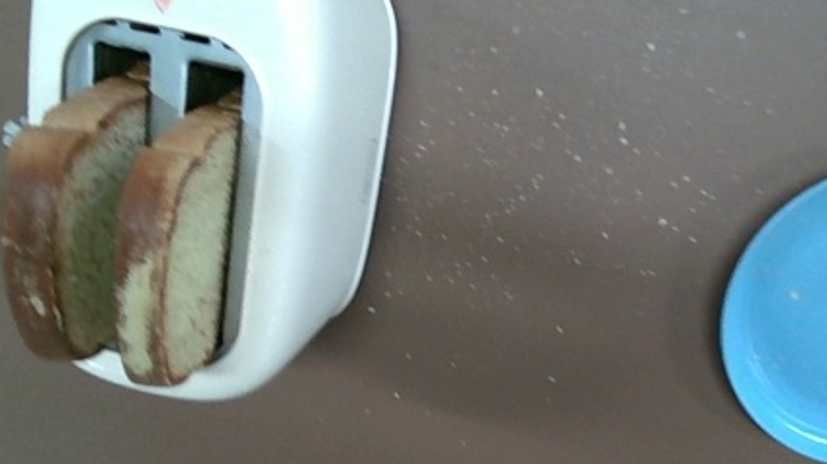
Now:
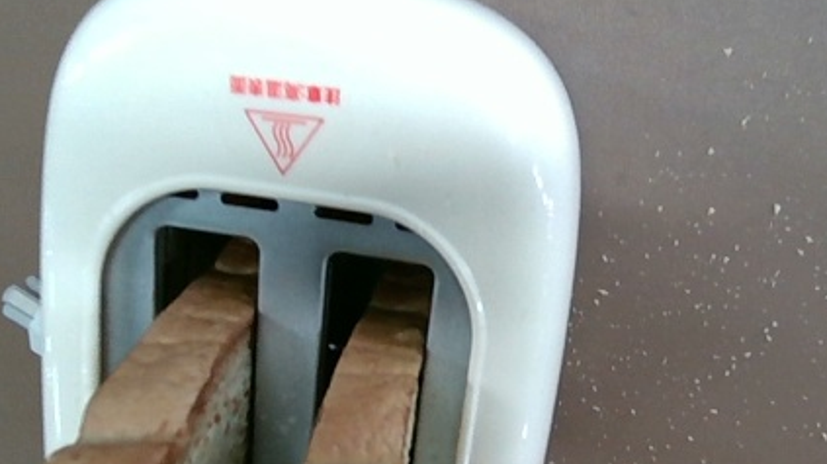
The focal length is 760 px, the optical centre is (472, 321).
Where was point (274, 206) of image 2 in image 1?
[158, 31]
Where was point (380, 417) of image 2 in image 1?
[199, 135]
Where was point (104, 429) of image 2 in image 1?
[53, 123]
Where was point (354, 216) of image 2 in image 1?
[200, 39]
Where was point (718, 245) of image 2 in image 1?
[500, 117]
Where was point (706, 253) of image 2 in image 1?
[492, 123]
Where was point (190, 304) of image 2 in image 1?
[107, 84]
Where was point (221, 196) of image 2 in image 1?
[129, 24]
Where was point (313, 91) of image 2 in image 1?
out of view
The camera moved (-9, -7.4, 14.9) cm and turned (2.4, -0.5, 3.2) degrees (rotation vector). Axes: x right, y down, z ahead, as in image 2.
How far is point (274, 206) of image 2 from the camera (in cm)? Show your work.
Same point in image 1: (158, 31)
Lens distortion: small
Without the rotation = (158, 31) rotated by (-2.4, 0.5, -3.2) degrees = (156, 85)
Disparity in y = 85 - 206 = -121 px
Pixels from centre = 85 - 321 = -236 px
Depth = (focal length * move down - pixels from centre * move ahead) / disparity = (760 * (-7.4) - (-236) * 14.9) / (-121) = (-5624 - (-3516.4)) / (-121) = -2107.6 / (-121) = 17.4 cm
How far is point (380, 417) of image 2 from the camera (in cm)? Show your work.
Same point in image 1: (199, 135)
Lens distortion: small
Without the rotation = (199, 135) rotated by (-2.4, 0.5, -3.2) degrees = (200, 184)
Disparity in y = 184 - 417 = -233 px
Pixels from centre = 184 - 321 = -137 px
Depth = (focal length * move down - pixels from centre * move ahead) / disparity = (760 * (-7.4) - (-137) * 14.9) / (-233) = (-5624 - (-2041.3)) / (-233) = -3582.7 / (-233) = 15.4 cm
